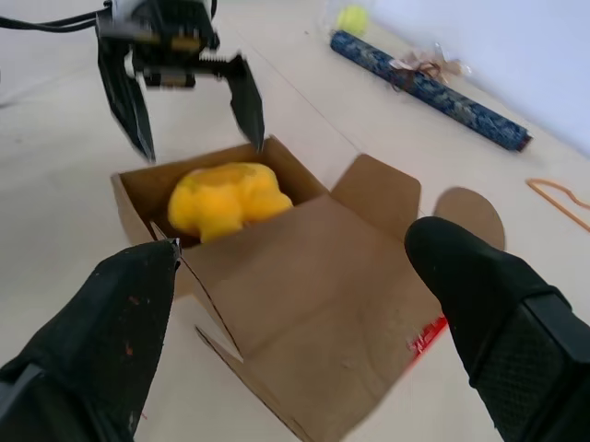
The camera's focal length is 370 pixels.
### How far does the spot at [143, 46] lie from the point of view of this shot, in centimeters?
About 21.0 centimeters

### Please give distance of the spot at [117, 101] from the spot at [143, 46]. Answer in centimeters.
About 3.6 centimeters

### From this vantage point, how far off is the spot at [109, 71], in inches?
About 8.2 inches

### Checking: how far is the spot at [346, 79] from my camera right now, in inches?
About 22.6 inches

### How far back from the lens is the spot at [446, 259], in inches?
About 3.3 inches

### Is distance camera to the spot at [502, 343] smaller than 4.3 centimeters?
No

